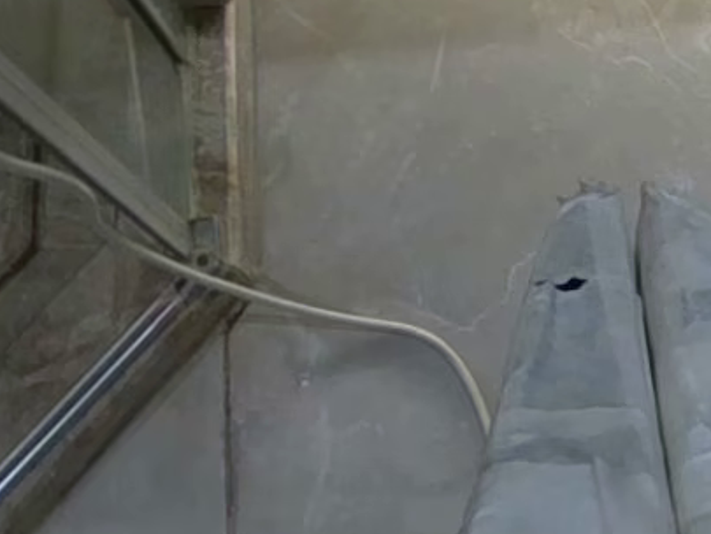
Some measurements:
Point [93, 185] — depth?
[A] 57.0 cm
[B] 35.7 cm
[A]

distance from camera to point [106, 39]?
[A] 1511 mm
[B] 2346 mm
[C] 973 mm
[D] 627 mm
[D]

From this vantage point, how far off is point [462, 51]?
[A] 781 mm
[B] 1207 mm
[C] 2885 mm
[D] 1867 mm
[A]

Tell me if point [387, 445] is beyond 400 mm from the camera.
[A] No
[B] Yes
[B]

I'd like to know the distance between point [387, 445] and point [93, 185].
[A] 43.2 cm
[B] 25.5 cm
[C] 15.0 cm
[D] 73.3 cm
[B]

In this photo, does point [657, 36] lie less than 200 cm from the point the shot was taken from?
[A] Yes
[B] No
[A]

